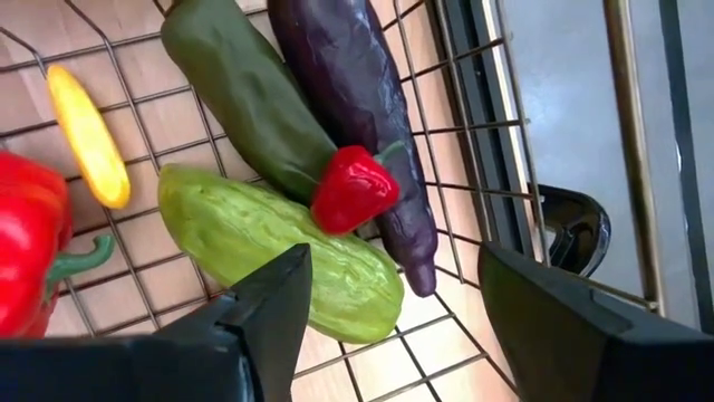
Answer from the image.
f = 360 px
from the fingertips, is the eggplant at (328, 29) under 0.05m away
No.
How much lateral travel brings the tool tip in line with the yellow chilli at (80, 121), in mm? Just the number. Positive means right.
-129
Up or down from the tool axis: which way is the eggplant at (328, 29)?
up
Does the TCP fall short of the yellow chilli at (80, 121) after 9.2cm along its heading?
No.
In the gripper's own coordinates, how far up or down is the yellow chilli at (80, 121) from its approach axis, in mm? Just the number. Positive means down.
-34
